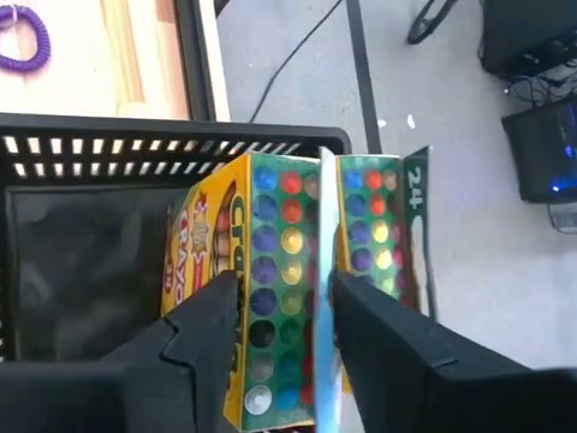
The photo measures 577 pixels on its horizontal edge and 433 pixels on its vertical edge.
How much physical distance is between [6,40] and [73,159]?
0.752 feet

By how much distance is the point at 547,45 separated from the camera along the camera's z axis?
181.8 cm

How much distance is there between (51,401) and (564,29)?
219.8 centimetres

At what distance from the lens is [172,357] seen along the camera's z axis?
59mm

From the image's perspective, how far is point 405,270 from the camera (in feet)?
0.41

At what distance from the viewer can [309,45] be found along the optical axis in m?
1.48

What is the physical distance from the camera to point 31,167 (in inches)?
5.60

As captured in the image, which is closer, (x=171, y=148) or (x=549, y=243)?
(x=171, y=148)

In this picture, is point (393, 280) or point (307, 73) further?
point (307, 73)

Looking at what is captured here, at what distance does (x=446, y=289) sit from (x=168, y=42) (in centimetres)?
165.2

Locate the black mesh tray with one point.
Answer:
(30,229)

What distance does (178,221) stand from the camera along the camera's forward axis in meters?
0.17

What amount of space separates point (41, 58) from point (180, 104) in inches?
4.57

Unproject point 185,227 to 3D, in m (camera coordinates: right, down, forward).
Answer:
(-0.041, 0.005, 0.151)

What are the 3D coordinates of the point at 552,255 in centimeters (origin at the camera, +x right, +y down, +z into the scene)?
(138.6, 20.6, 215.9)

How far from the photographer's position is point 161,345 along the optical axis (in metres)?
0.06

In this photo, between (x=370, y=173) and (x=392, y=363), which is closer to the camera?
(x=392, y=363)

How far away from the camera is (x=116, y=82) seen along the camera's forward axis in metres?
0.32
